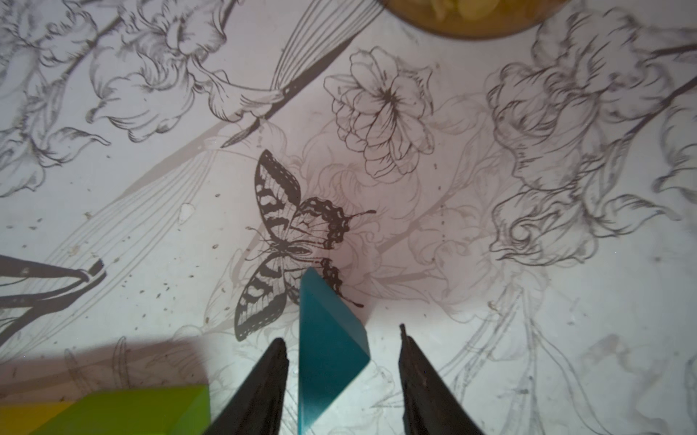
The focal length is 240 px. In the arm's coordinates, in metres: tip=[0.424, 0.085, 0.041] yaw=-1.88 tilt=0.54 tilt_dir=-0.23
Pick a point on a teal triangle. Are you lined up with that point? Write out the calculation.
Teal triangle: pixel (335, 352)
Spot straight below the gripper: (344, 352)
Offset right in the image ≈ -0.003 m
Offset up in the image ≈ 0.000 m
Image right, in the arm's axes = (cos(yaw), sin(yaw)) = (cos(-1.88), sin(-1.88)) = (-0.304, -0.953)
Image up, in the arm's axes = (-sin(yaw), cos(yaw)) = (0.953, -0.304)
Move = offset right · image right + offset up · image up = -0.003 · (-0.304, -0.953) + 0.000 · (0.953, -0.304) = (0.001, 0.003) m
Goal = tip + move = (0.424, 0.085) + (0.001, 0.003) = (0.425, 0.088) m
Distance to move = √(0.001² + 0.003²) = 0.003 m
Lined up (within 0.02 m)? 0.003 < 0.02, so yes
